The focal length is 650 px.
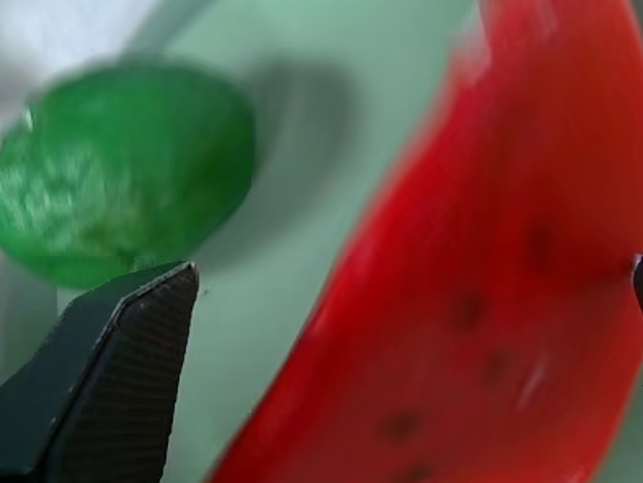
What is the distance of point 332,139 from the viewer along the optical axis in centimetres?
17.1

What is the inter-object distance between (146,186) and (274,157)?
0.039 meters

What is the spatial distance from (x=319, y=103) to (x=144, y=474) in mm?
117

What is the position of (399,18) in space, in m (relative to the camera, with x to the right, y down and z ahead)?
(0.020, -0.058, 0.166)

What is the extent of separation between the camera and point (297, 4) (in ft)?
0.594

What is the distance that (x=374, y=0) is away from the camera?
0.170 metres

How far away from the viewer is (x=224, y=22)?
0.632ft

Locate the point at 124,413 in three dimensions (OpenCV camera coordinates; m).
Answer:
(-0.022, 0.019, 0.074)

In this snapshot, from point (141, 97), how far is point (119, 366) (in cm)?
9.0

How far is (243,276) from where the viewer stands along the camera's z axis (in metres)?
0.175

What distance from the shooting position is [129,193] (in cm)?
15.2

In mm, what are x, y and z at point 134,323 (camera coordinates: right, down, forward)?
(-22, 10, 77)

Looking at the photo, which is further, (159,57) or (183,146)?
(159,57)

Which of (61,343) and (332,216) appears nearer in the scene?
(61,343)

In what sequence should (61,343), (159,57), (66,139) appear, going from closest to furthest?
(61,343), (66,139), (159,57)

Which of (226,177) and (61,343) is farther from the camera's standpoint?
(226,177)

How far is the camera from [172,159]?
152 millimetres

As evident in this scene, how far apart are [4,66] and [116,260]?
130 millimetres

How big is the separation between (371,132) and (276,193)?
0.100ft

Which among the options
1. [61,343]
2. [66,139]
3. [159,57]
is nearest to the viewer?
[61,343]

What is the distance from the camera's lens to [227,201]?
16.6 centimetres

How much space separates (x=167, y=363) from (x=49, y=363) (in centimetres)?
2.2

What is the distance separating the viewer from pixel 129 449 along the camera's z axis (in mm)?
75
